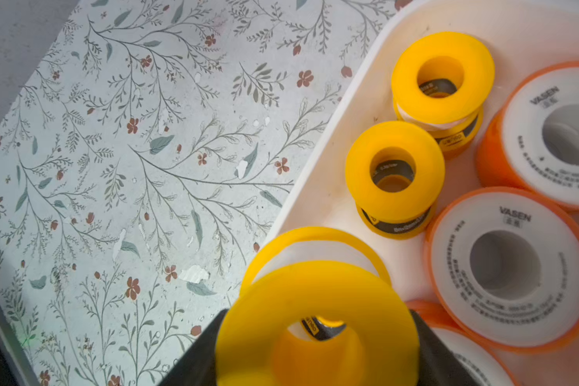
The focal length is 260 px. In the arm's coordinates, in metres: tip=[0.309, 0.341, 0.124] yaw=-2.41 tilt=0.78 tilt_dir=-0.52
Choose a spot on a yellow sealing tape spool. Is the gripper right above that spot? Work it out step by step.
Yellow sealing tape spool: pixel (355, 373)
Spot straight below the gripper: (317, 325)
Error right in the image ≈ 0.015 m
Error up in the image ≈ -0.008 m
Image right, in the arm's axes = (cos(yaw), sin(yaw)) = (cos(-2.41), sin(-2.41)) = (-0.744, -0.668)
Image up, in the arm's axes = (-sin(yaw), cos(yaw)) = (0.668, -0.744)
Move = error right · image right + error up · image up = 0.015 · (-0.744, -0.668) + (-0.008) · (0.668, -0.744) = (-0.017, -0.004) m
Target = tip + move = (0.309, 0.341) + (-0.017, -0.004) = (0.292, 0.337) m
Distance to move = √((-0.017)² + (-0.004)²) = 0.017 m
Lined up (within 0.02 m)? 0.017 < 0.02, so yes
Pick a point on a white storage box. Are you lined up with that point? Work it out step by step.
White storage box: pixel (534, 21)
Spot straight below the gripper: (317, 325)
Error right in the image ≈ 0.111 m
Error up in the image ≈ 0.141 m
Image right, in the arm's axes = (cos(yaw), sin(yaw)) = (cos(-2.41), sin(-2.41)) = (-0.744, -0.668)
Image up, in the arm's axes = (-sin(yaw), cos(yaw)) = (0.668, -0.744)
Move = error right · image right + error up · image up = 0.111 · (-0.744, -0.668) + 0.141 · (0.668, -0.744) = (0.012, -0.179) m
Target = tip + move = (0.309, 0.341) + (0.012, -0.179) = (0.321, 0.162) m
Distance to move = √(0.012² + (-0.179)²) = 0.179 m
Lined up (within 0.02 m)? 0.179 ≥ 0.02, so no
